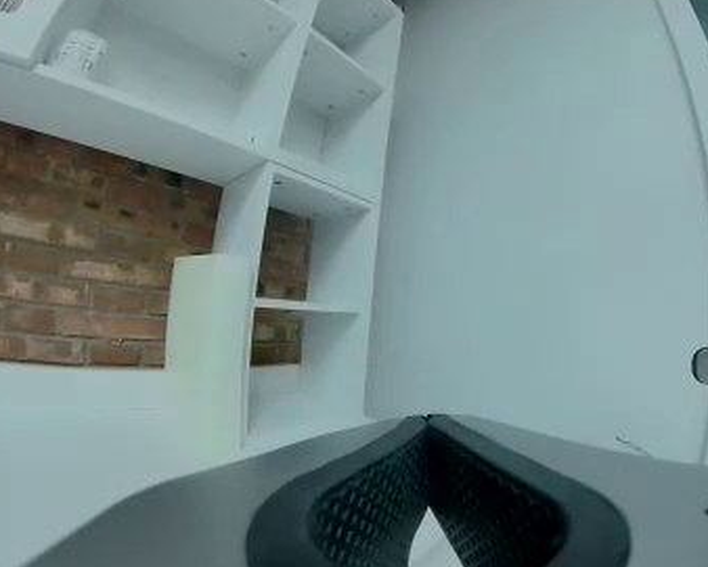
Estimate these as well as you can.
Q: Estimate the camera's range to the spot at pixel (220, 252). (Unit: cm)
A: 64.9 centimetres
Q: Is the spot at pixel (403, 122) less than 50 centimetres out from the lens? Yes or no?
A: no
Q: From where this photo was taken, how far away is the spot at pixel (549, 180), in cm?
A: 70.7 centimetres
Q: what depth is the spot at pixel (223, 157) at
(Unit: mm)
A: 558 millimetres
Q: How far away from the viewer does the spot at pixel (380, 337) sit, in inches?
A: 42.3 inches
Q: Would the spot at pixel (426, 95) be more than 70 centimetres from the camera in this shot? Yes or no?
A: yes
